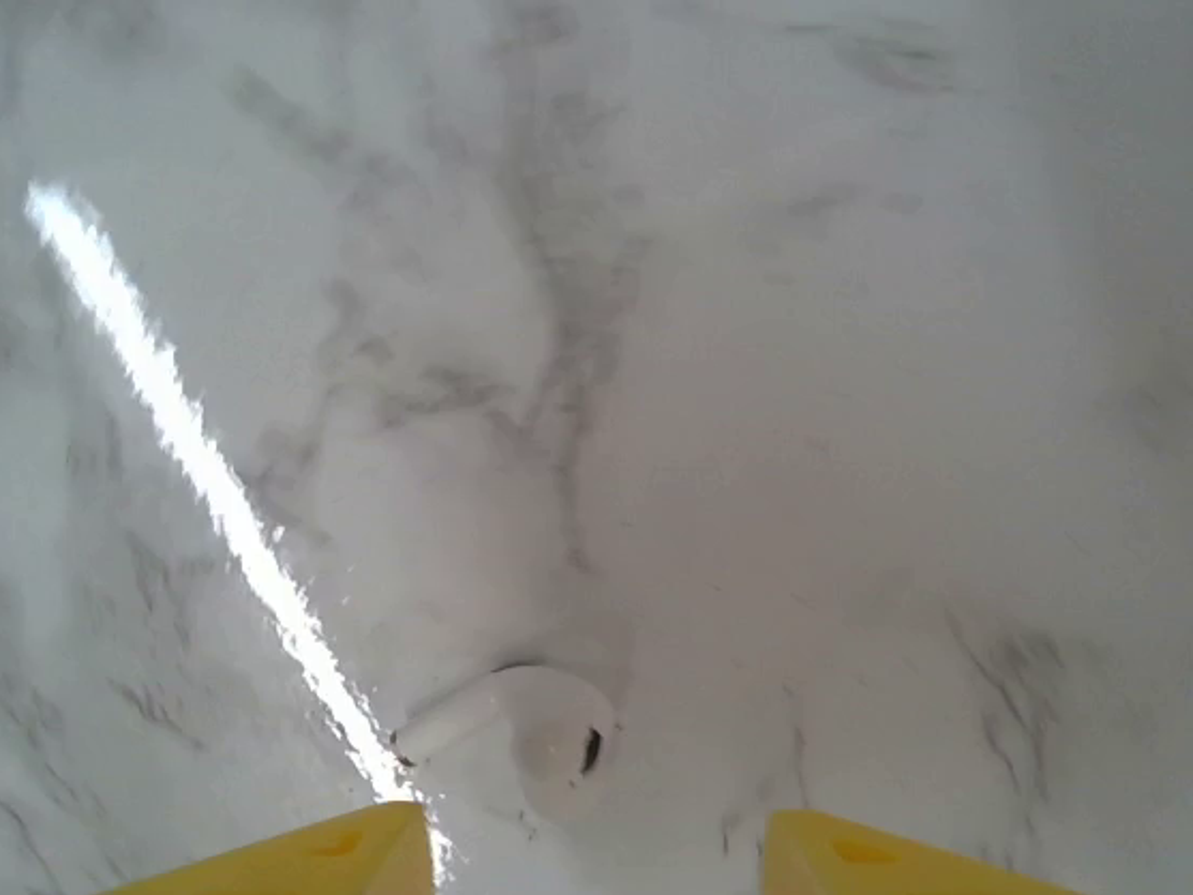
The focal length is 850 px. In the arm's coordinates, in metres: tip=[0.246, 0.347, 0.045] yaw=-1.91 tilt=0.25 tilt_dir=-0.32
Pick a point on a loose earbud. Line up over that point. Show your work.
Loose earbud: at (530, 735)
Spot straight below the gripper: (599, 708)
Offset right in the image ≈ -0.011 m
Offset up in the image ≈ -0.005 m
Image right, in the arm's axes = (cos(yaw), sin(yaw)) = (cos(-1.91), sin(-1.91)) = (-0.333, -0.943)
Image up, in the arm's axes = (-sin(yaw), cos(yaw)) = (0.943, -0.333)
Move = offset right × image right + offset up × image up = -0.011 × (-0.333, -0.943) + (-0.005) × (0.943, -0.333) = (-0.001, 0.012) m
Target = tip + move = (0.246, 0.347) + (-0.001, 0.012) = (0.245, 0.359) m
Distance to move = √((-0.001)² + 0.012²) = 0.012 m
Lined up before the move (within 0.02 m)? 0.012 < 0.02, so yes
